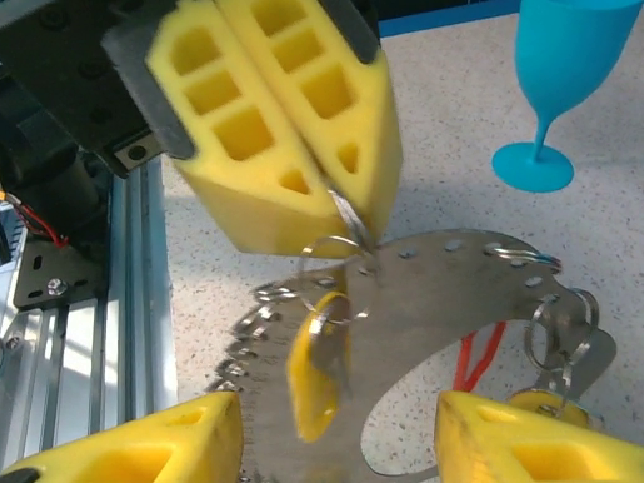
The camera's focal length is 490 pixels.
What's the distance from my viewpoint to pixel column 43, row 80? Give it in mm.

~124 millimeters

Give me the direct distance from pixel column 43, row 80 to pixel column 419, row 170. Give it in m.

~0.383 meters

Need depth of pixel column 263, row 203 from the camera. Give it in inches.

~3.8 inches

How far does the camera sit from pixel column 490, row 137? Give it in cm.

~49.7 centimeters

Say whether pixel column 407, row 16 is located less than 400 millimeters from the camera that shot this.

no

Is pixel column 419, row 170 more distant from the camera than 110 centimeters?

no

